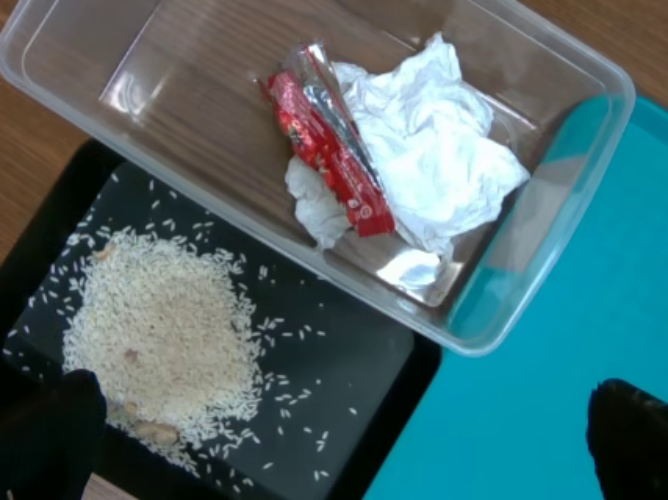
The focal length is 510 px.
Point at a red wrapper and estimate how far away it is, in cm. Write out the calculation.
Position in the image: (301, 91)
Endpoints: (288, 60), (368, 235)
Span in the image = √((368 − 288)² + (235 − 60)²) = 192 px
True span ≈ 12.3 cm
Depth = focal length × true span ÷ span in the image = 510 × 12.3 ÷ 192 = 32.7 cm
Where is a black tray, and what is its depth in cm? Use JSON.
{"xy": [373, 361], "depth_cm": 36.2}
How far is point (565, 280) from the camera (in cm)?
37.5
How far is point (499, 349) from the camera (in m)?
0.368
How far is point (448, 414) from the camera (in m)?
0.363
